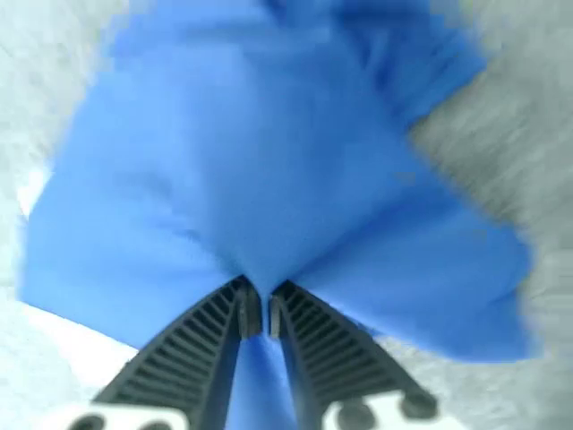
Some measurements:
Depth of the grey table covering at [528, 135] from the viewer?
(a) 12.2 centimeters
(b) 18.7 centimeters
(b) 18.7 centimeters

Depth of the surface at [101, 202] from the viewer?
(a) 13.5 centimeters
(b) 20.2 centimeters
(b) 20.2 centimeters

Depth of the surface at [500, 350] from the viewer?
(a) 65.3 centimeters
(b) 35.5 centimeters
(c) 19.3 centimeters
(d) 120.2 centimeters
(c) 19.3 centimeters

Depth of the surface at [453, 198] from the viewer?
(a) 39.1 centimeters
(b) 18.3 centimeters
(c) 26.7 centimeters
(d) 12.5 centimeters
(b) 18.3 centimeters

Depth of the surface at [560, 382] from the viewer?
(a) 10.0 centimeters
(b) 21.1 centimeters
(b) 21.1 centimeters

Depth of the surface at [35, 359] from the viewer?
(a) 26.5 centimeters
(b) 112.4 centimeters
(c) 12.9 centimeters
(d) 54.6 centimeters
(a) 26.5 centimeters

